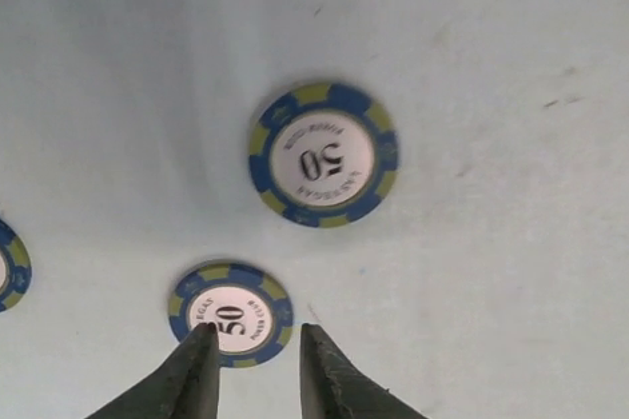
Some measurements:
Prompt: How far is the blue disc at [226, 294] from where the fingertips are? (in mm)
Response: 33 millimeters

